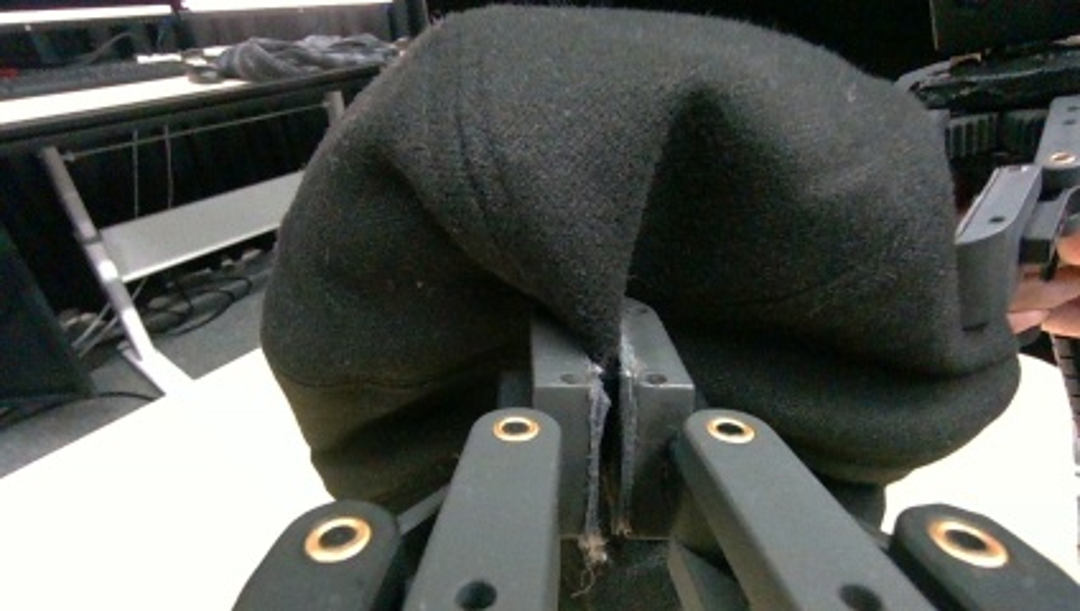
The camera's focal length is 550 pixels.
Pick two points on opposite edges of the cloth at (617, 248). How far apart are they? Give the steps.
Actual size ≈ 13.4 cm
Edges: (274, 267), (951, 231)
Size in the image = √((951 - 274)² + (267 - 231)²) = 678 px
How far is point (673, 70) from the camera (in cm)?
8.2
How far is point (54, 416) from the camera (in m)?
1.393
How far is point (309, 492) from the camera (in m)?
0.385
